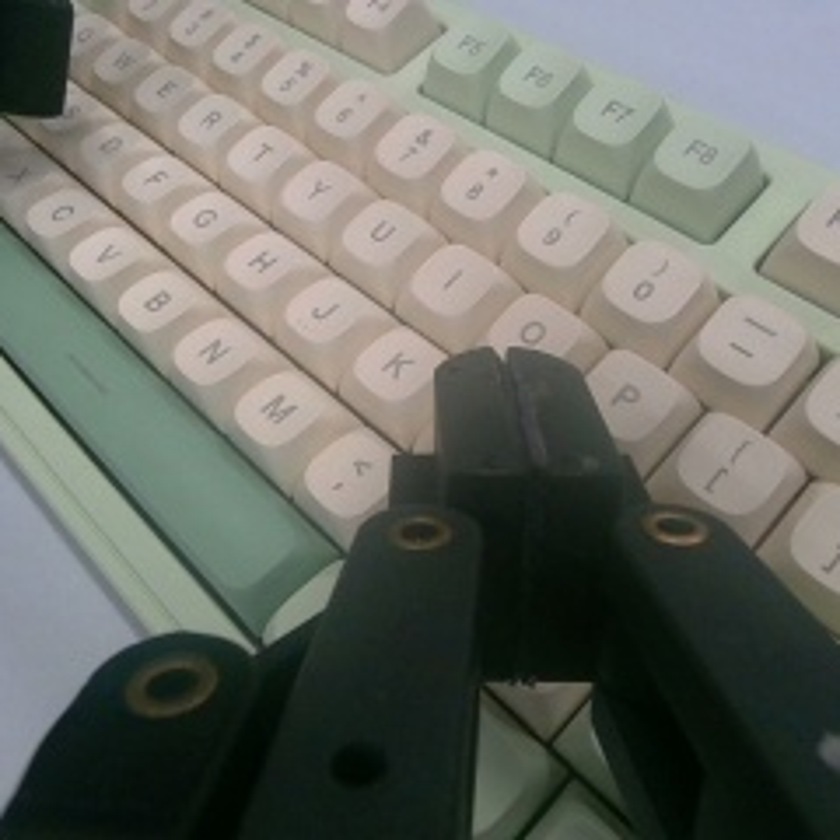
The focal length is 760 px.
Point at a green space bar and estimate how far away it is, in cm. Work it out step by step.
Location: (222, 516)
Opposite edges: (89, 447), (158, 378)
Size in pixels = √((158 - 89)² + (447 - 378)²) = 98 px
Real size ≈ 1.7 cm
Distance from the camera = focal length × real size / size in pixels = 760 × 1.7 / 98 = 13.2 cm
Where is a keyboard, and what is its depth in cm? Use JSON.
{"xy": [341, 190], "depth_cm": 15.0}
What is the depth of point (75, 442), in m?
0.138
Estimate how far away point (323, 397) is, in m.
0.130
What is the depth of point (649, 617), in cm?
6.4
